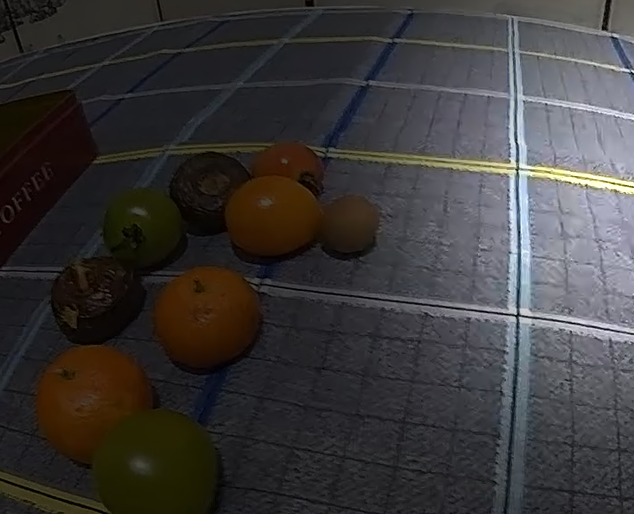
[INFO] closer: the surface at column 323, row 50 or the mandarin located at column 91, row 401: The mandarin located at column 91, row 401.
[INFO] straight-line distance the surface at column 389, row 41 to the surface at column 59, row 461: 17 inches.
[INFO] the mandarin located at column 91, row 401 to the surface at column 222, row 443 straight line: 2 inches.
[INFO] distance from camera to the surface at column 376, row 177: 11 inches.
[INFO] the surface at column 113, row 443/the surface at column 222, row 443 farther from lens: The surface at column 222, row 443.
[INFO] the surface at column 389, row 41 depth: 18 inches.
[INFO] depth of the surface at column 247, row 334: 7 inches.
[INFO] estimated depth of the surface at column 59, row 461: 7 inches.
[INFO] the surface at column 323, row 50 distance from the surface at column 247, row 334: 13 inches.
